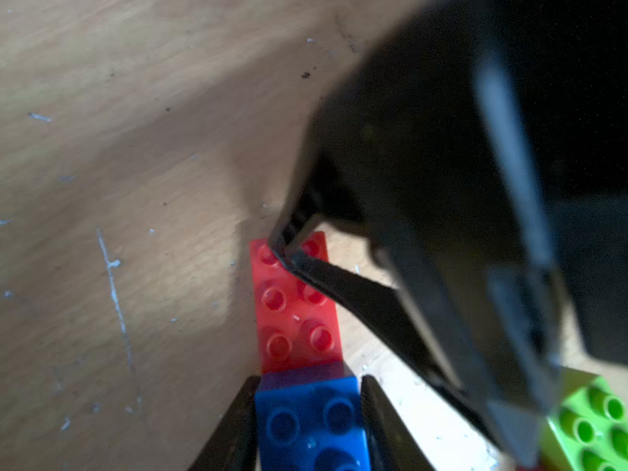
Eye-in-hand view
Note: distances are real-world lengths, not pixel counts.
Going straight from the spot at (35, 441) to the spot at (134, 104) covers 14.1cm.
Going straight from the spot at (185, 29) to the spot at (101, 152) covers 7.8cm.
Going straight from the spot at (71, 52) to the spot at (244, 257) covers 13.5cm.
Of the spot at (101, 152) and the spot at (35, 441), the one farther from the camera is the spot at (101, 152).
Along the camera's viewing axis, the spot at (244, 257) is 12.2cm out.
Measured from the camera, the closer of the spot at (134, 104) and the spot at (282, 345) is the spot at (282, 345).
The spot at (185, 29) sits 14.3cm from the camera.
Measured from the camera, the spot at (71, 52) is 13.2cm away.
